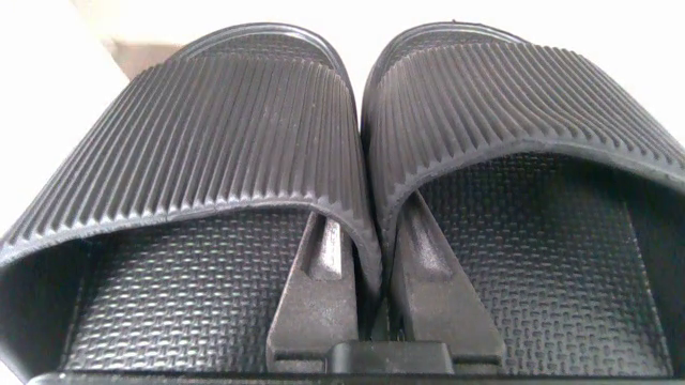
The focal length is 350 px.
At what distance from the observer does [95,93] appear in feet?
0.611
